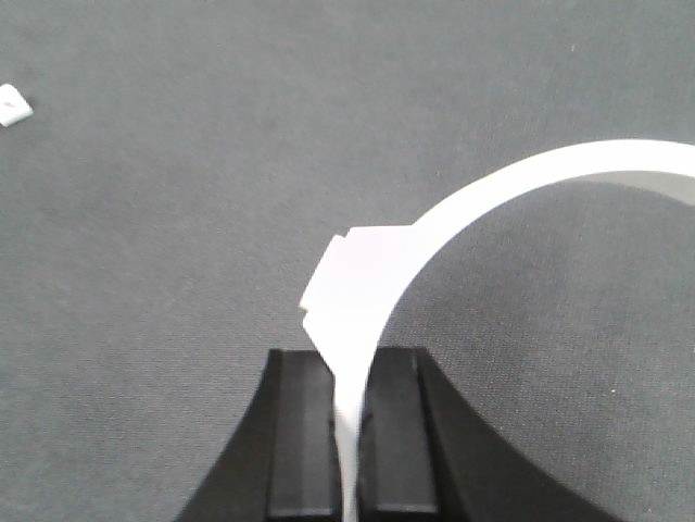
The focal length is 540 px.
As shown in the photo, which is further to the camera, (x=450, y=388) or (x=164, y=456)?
(x=164, y=456)

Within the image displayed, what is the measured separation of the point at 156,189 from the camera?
1.402 feet

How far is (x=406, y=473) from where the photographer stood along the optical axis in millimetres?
84

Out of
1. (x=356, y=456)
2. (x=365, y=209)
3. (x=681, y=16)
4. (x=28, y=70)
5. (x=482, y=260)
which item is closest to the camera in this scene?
(x=356, y=456)

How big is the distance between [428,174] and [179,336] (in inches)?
8.43

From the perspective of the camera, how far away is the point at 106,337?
373 millimetres

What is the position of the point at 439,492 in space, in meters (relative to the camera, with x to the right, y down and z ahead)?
(0.014, 0.037, 0.079)

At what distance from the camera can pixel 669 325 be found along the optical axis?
1.100ft

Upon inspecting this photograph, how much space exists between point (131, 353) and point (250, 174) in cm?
15.8

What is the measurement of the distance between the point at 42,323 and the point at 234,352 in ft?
0.466

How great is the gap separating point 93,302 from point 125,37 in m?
0.270

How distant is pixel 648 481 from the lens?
298 millimetres

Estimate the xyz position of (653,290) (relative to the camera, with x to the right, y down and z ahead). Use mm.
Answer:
(195, 31, 346)

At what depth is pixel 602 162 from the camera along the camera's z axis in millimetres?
116

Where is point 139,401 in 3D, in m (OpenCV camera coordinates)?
(-0.133, 0.103, 0.349)

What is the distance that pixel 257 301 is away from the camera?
374mm

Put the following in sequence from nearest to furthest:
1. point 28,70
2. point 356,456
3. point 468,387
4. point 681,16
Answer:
1. point 356,456
2. point 468,387
3. point 681,16
4. point 28,70

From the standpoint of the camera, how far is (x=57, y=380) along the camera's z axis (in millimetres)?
362

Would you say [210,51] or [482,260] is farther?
[210,51]

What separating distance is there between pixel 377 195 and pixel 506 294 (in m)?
0.118

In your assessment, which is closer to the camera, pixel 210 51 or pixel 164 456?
pixel 164 456

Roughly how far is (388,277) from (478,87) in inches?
14.49

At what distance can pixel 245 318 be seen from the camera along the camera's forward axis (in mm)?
369
